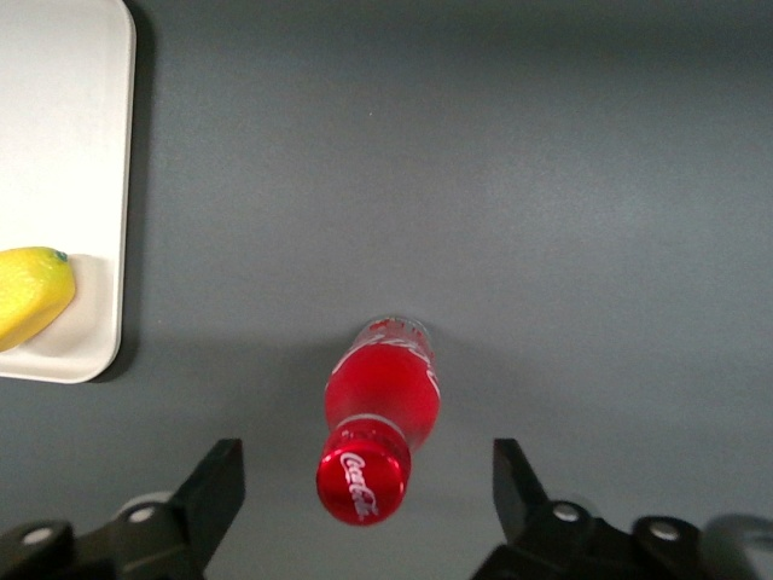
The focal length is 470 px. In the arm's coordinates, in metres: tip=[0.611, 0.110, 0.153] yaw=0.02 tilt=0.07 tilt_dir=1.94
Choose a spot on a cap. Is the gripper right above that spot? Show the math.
Cap: pixel (364, 471)
Where the gripper would land: (362, 450)
Gap right in the picture: about 0.002 m
Gap up in the picture: about 0.003 m
Picture right, in the arm's axes = (cos(yaw), sin(yaw)) = (cos(0.02), sin(0.02)) = (1.000, 0.020)
Picture up, in the arm's axes = (-sin(yaw), cos(yaw)) = (-0.020, 1.000)
Move = gap right * picture right + gap up * picture up = 0.002 * (1.000, 0.020) + 0.003 * (-0.020, 1.000) = (0.002, 0.003) m
Target = tip + move = (0.611, 0.110) + (0.002, 0.003) = (0.613, 0.113) m
Length of the move = sqrt(0.002^2 + 0.003^2) = 0.004 m
Lined up (within 0.02 m)? 0.004 < 0.02, so yes
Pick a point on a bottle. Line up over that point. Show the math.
Bottle: pixel (382, 393)
Where the gripper would land: (362, 450)
Gap right in the picture: about 0.005 m
Gap up in the picture: about 0.013 m
Picture right, in the arm's axes = (cos(yaw), sin(yaw)) = (cos(0.02), sin(0.02)) = (1.000, 0.020)
Picture up, in the arm's axes = (-sin(yaw), cos(yaw)) = (-0.020, 1.000)
Move = gap right * picture right + gap up * picture up = 0.005 * (1.000, 0.020) + 0.013 * (-0.020, 1.000) = (0.005, 0.013) m
Target = tip + move = (0.611, 0.110) + (0.005, 0.013) = (0.616, 0.123) m
Length of the move = sqrt(0.005^2 + 0.013^2) = 0.014 m
Lined up before moving (within 0.02 m)? 0.014 < 0.02, so yes
